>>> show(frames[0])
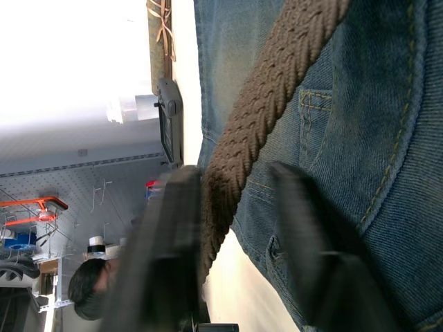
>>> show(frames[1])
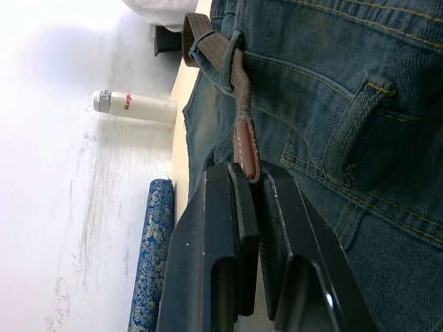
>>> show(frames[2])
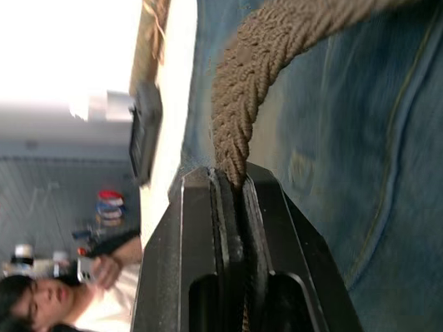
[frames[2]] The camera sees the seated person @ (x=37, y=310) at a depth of 97.0 cm.
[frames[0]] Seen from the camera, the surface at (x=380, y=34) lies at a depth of 8.9 cm.
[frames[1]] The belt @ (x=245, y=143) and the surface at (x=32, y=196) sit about 71.2 cm from each other.
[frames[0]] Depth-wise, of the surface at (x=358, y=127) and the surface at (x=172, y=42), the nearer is the surface at (x=358, y=127).
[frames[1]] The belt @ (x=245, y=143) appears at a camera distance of 8.7 cm.
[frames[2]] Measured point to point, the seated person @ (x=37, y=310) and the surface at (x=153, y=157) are 72.0 cm apart.
